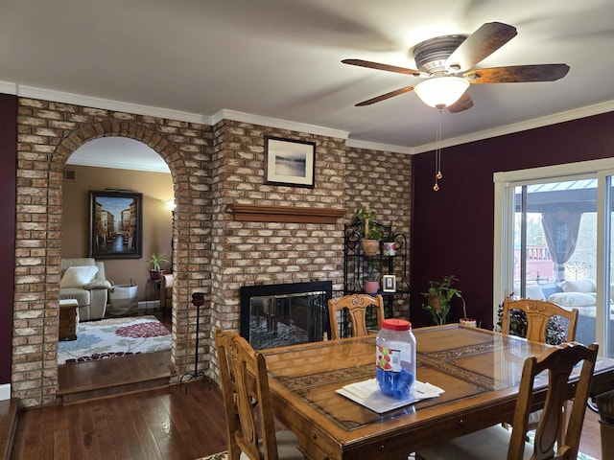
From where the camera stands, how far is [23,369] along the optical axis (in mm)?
3148

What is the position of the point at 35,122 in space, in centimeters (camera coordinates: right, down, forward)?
(-213, -85, 320)

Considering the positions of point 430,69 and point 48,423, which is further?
point 48,423

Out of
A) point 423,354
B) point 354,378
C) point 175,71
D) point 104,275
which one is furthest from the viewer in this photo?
point 104,275

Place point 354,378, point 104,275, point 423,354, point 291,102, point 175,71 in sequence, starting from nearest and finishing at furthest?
point 354,378
point 423,354
point 175,71
point 291,102
point 104,275

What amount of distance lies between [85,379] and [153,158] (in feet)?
12.2

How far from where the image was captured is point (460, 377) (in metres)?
1.84

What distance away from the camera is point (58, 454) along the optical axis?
101 inches

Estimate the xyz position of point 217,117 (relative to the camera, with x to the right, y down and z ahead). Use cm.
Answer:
(-83, -104, 378)

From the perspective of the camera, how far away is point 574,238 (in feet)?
11.9

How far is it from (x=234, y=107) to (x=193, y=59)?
100 centimetres

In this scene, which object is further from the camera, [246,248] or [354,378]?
[246,248]

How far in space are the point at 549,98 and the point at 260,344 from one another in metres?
3.22

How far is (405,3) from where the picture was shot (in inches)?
74.2

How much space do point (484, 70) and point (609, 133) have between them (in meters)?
2.03

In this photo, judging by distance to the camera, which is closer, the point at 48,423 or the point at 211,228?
the point at 48,423

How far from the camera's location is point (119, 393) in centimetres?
353

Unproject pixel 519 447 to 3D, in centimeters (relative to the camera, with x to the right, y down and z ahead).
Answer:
(72, 73, 138)

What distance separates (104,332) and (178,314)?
2.27 metres

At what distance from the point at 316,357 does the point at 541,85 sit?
8.16 feet

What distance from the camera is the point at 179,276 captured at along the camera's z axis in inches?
150

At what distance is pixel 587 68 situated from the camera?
2.61 m

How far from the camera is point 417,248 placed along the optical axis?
513 cm
